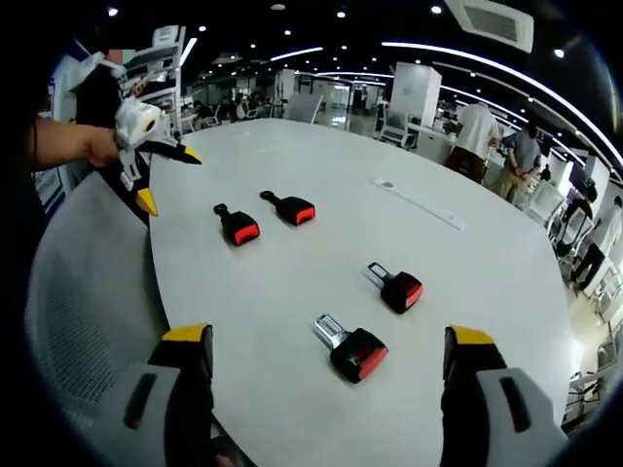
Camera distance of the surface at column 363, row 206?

about 456 mm

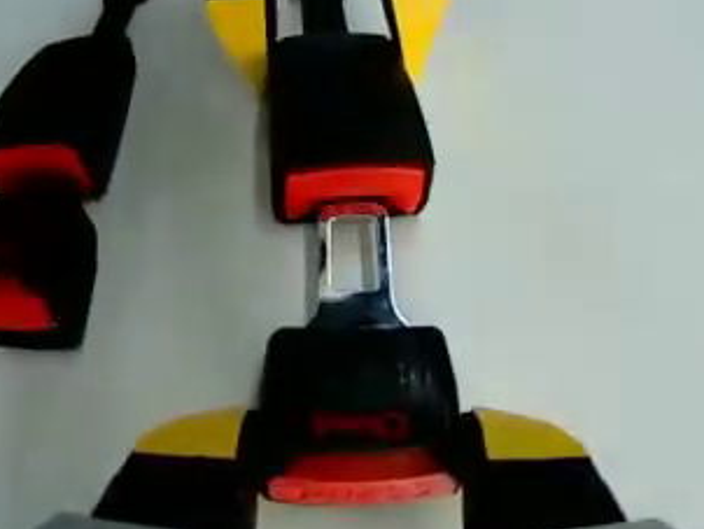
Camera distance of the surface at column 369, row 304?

about 143 mm

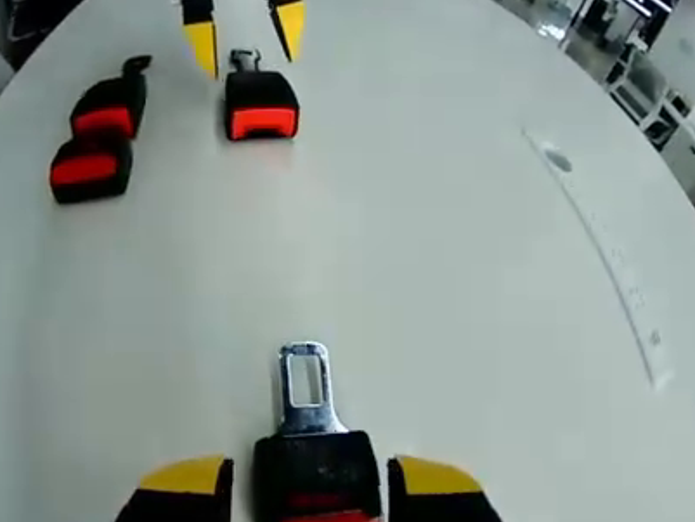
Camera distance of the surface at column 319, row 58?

about 344 mm

